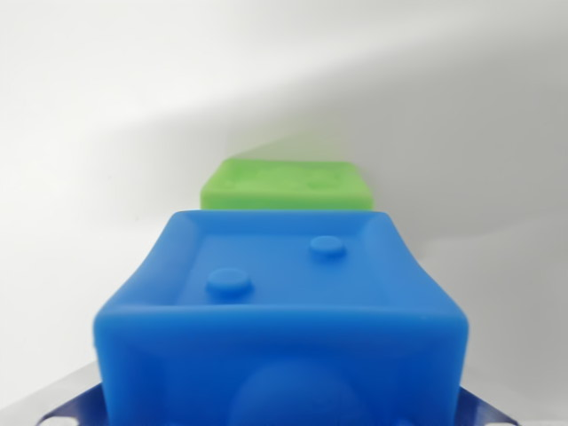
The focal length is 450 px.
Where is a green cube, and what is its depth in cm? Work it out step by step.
Position in the image: (243, 184)
Opposite edges: (206, 184), (366, 184)
Size in the image = 366 - 206 = 160 px
Actual size ≈ 5.3 cm
Distance = focal length · actual size / size in the image = 450 · 5.3 / 160 = 14.9 cm
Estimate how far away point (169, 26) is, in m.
0.17
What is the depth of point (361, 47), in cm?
17.0
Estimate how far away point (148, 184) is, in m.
0.18
